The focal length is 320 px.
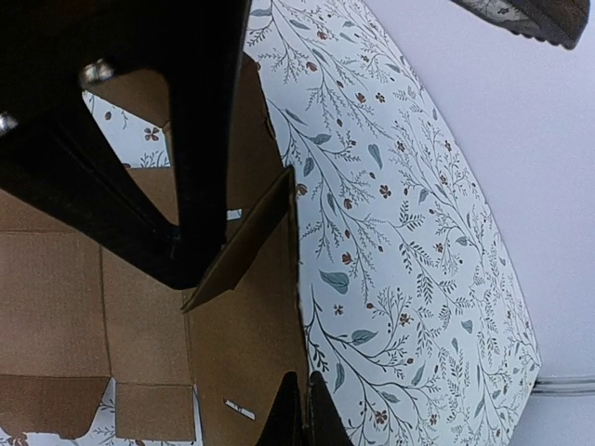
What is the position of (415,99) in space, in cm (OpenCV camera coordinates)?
(18.0, -18.8, 44.5)

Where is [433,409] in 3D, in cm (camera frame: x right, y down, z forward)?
(15.8, 22.1, 30.5)

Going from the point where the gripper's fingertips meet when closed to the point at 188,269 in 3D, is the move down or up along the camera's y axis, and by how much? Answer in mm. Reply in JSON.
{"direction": "up", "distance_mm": 40}

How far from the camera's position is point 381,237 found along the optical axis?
1.075 feet

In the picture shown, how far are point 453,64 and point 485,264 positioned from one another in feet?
1.053

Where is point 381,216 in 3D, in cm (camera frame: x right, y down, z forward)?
(8.9, -0.6, 33.6)

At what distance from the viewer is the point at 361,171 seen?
33.8 cm

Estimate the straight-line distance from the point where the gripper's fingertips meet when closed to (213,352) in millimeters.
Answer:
84

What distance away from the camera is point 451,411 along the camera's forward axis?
1.044 ft

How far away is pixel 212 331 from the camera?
0.158m

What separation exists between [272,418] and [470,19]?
0.540 m

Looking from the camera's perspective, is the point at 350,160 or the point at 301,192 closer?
the point at 301,192

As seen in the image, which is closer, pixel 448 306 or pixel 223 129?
pixel 223 129

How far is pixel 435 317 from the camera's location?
34.0cm

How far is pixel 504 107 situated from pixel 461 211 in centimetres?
18.1

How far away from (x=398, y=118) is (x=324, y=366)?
32.6 centimetres

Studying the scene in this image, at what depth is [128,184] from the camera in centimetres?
6.8

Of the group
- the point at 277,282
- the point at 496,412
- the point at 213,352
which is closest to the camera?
the point at 277,282

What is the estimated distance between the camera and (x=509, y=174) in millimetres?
434

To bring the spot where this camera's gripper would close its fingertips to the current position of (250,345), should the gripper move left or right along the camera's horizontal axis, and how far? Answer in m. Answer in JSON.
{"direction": "left", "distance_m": 0.023}

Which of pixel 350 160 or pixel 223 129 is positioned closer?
pixel 223 129

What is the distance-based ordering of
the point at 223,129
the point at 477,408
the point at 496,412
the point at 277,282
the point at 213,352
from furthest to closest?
the point at 496,412 → the point at 477,408 → the point at 213,352 → the point at 277,282 → the point at 223,129

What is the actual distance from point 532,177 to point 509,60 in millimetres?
183

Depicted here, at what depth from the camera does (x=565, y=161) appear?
0.351 meters

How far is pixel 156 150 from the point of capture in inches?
9.23

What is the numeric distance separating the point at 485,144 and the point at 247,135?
0.463 metres

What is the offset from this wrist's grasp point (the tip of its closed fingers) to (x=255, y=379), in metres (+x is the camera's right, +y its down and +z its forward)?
(-0.021, 0.019, 0.037)
